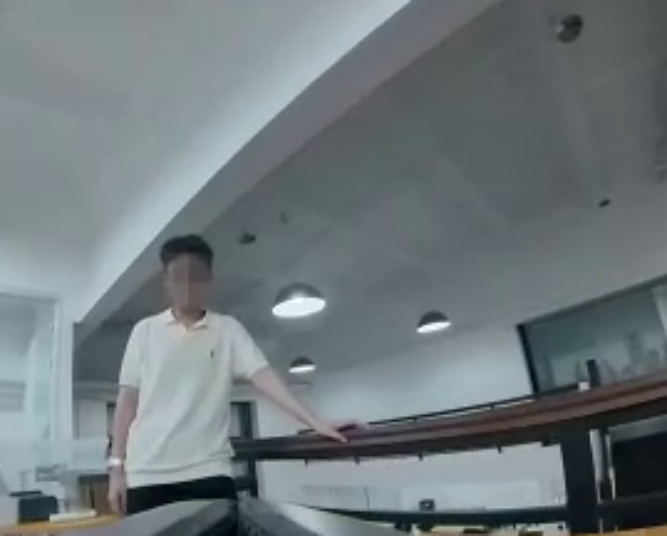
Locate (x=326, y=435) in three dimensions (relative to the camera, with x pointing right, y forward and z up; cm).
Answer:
(-0.7, 111.4, -52.0)

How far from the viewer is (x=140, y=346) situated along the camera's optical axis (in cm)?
125.3

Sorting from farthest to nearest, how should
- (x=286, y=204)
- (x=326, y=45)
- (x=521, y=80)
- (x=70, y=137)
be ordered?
(x=286, y=204) → (x=521, y=80) → (x=70, y=137) → (x=326, y=45)

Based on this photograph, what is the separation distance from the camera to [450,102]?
3582mm

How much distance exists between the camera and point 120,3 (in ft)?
7.007

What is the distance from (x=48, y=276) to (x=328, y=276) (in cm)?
420.7

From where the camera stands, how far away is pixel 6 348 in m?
2.920

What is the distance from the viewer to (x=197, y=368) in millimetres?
1231

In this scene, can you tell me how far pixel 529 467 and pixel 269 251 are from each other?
636.9 cm

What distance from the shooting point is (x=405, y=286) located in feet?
23.531

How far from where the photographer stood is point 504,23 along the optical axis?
2877mm

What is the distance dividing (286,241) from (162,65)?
2.752m

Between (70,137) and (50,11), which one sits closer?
(50,11)

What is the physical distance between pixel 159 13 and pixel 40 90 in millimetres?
1214

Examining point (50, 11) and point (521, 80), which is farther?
point (521, 80)

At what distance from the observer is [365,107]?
3400 millimetres

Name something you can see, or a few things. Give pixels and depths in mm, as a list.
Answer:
- white shirt [192,383]: 1203 mm

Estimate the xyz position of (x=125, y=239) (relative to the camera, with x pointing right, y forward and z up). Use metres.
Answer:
(-1.516, 2.482, 0.242)
